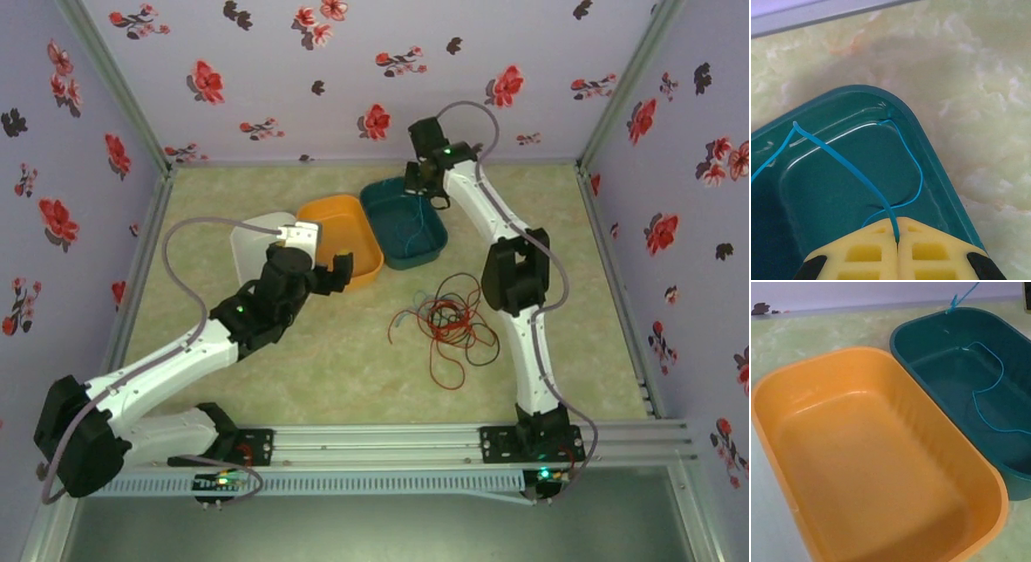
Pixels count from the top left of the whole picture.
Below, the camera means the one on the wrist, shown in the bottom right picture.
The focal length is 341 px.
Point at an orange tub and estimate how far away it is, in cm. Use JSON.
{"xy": [876, 482], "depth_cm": 34.0}
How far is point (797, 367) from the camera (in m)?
0.354
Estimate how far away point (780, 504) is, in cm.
27.1
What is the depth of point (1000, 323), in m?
0.435
